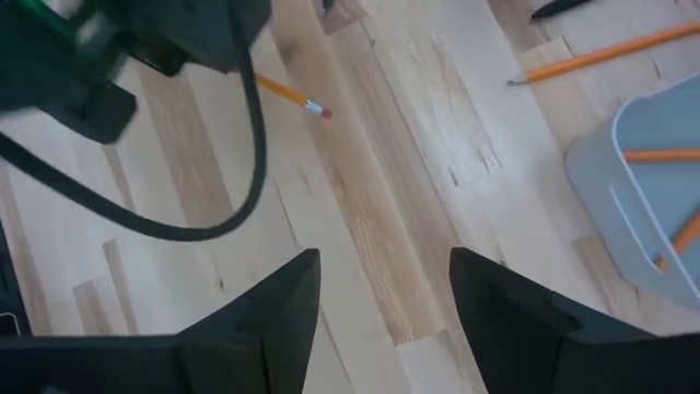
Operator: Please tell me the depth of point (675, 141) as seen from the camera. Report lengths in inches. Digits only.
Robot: 10.0
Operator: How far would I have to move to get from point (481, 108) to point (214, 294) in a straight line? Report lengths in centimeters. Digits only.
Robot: 27.0
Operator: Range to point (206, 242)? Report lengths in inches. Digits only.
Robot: 12.2
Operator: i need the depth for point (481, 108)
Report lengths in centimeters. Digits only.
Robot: 28.1
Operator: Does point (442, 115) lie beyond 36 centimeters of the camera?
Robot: No.
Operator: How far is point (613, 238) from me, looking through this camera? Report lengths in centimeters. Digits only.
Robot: 24.3
